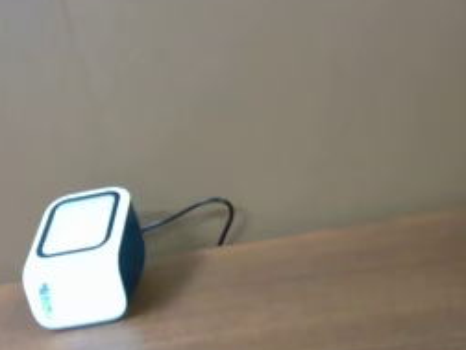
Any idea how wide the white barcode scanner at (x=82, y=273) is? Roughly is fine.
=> 0.11 metres
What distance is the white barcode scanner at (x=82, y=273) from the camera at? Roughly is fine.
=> 0.52 metres
